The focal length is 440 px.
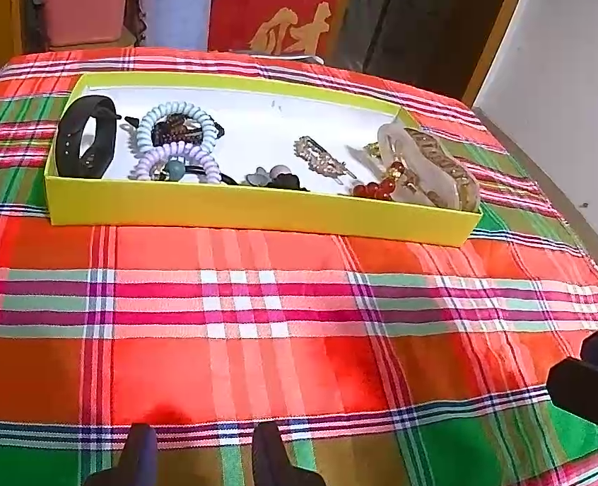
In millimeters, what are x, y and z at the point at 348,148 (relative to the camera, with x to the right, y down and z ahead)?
(43, -80, 360)

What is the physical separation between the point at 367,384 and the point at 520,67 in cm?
208.9

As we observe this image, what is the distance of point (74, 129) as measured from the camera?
0.672 ft

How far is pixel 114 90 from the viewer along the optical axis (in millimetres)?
311

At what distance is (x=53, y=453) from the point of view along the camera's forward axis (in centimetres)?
13.3

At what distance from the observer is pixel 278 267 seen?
239mm

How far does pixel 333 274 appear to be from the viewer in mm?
247

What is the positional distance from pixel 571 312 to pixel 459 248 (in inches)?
4.71

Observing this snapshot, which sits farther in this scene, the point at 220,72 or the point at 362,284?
the point at 220,72

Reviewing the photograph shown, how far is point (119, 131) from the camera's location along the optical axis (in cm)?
29.6

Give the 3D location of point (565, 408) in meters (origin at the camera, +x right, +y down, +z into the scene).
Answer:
(0.103, 0.054, 0.132)

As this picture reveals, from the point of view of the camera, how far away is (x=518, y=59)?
1.76 meters

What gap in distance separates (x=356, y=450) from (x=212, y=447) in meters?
0.06

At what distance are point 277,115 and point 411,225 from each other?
0.512 feet

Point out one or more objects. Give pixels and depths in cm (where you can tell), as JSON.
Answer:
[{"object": "black wristband", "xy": [80, 139]}, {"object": "gold hair clip", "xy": [319, 158], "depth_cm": 32.3}, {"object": "plaid cloth", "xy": [213, 322], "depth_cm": 20.0}, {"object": "yellow tray", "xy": [249, 213], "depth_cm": 24.3}, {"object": "pink bin", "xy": [83, 1], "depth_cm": 75.3}, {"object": "blue bucket", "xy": [174, 11], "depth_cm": 92.1}]

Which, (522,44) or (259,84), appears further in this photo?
(522,44)

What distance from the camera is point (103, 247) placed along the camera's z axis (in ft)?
0.70

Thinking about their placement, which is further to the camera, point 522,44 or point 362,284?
point 522,44
